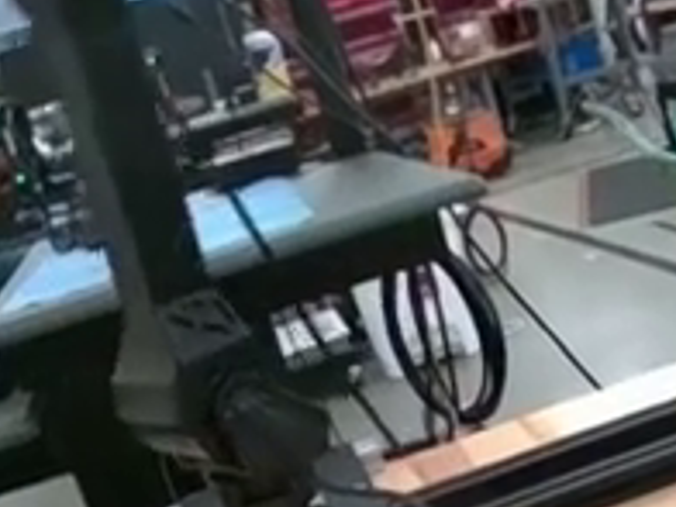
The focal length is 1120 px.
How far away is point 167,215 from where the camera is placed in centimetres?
57.3

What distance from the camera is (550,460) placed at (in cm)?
67.3

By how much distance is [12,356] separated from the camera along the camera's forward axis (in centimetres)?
91.0

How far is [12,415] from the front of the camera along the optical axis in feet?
3.101

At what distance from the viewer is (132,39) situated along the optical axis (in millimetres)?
559

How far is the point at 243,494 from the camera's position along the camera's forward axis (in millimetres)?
599

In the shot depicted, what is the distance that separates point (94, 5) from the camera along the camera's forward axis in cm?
54.6

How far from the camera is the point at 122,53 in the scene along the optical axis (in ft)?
1.827

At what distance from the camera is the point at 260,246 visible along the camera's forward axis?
38.36 inches
